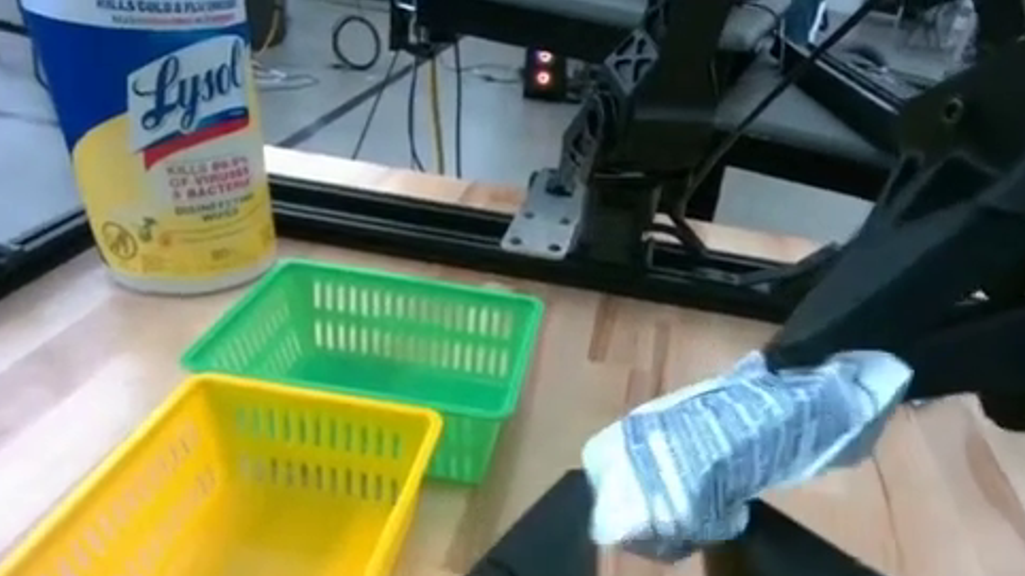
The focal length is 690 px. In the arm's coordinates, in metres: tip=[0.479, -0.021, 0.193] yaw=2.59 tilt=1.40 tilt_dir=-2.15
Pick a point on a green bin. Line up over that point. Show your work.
Green bin: at (337, 328)
Where the gripper would land: (658, 505)
Offset right in the picture ≈ -0.146 m
Offset up in the picture ≈ 0.286 m
Picture right, in the arm's axes = (cos(yaw), sin(yaw)) = (cos(2.59), sin(2.59)) = (-0.852, 0.524)
Picture up, in the arm's axes = (-sin(yaw), cos(yaw)) = (-0.524, -0.852)
Move = offset right * picture right + offset up * picture up = -0.146 * (-0.852, 0.524) + 0.286 * (-0.524, -0.852) = (-0.025, -0.320) m
Target = tip + move = (0.479, -0.021) + (-0.025, -0.320) = (0.454, -0.341) m
Length of the move = sqrt((-0.025)^2 + (-0.320)^2) = 0.321 m
Lined up already (within 0.02 m)? 0.321 >= 0.02, so no
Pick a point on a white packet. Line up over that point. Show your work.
White packet: at (747, 432)
Where the gripper would land: (658, 505)
Offset right in the picture ≈ 0.005 m
Offset up in the picture ≈ -0.012 m (measured parallel to the ground, though from here the point appears above the landing spot)
Picture right, in the arm's axes = (cos(yaw), sin(yaw)) = (cos(2.59), sin(2.59)) = (-0.852, 0.524)
Picture up, in the arm's axes = (-sin(yaw), cos(yaw)) = (-0.524, -0.852)
Move = offset right * picture right + offset up * picture up = 0.005 * (-0.852, 0.524) + (-0.012) * (-0.524, -0.852) = (0.002, 0.013) m
Target = tip + move = (0.479, -0.021) + (0.002, 0.013) = (0.481, -0.008) m
Length of the move = sqrt(0.002^2 + 0.013^2) = 0.013 m
Lined up already (within 0.02 m)? 0.013 < 0.02, so yes
